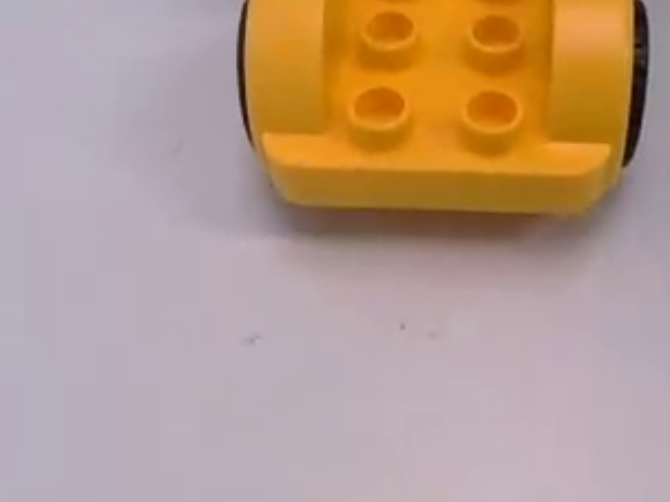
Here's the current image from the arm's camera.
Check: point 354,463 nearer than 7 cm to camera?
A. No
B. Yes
A
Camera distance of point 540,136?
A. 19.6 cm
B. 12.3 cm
B
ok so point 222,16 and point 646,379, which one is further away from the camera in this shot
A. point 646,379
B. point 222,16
B
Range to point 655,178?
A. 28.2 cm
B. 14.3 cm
B
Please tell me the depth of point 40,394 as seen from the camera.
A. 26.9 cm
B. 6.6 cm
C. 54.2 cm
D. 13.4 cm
D
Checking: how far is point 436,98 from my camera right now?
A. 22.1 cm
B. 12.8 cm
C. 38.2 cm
B
